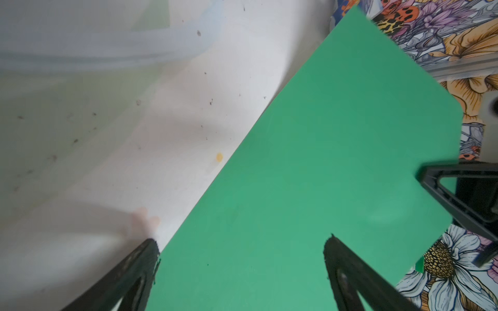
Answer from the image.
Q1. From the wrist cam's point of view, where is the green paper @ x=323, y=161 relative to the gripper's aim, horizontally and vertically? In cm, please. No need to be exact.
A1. right: 7, then up: 1

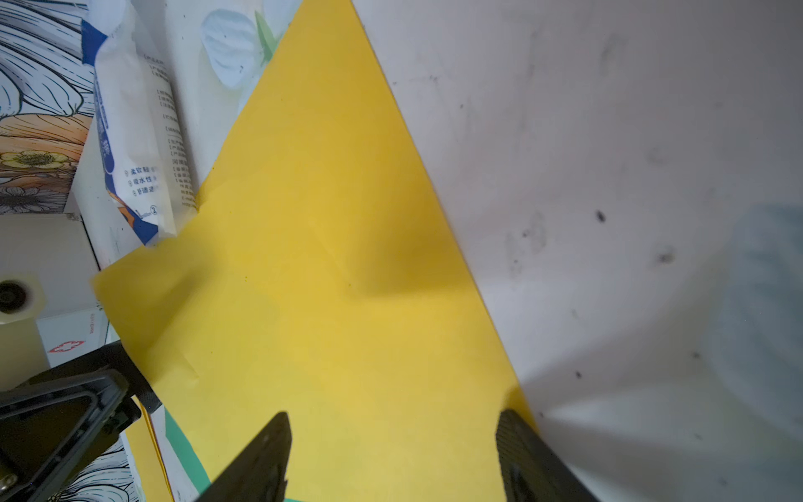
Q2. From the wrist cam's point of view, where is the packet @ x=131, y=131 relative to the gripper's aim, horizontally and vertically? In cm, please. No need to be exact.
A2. left: 17, then up: 8

